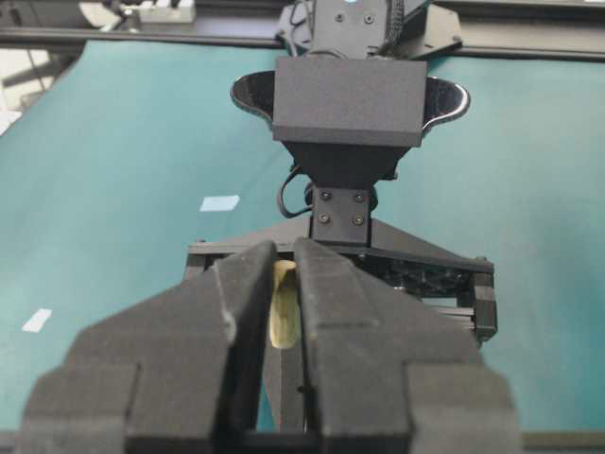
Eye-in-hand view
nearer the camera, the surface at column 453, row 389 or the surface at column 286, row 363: the surface at column 453, row 389
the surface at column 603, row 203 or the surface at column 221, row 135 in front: the surface at column 603, row 203
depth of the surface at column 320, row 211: 28 cm
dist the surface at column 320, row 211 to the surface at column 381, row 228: 3 cm
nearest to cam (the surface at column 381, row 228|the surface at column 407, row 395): the surface at column 407, row 395
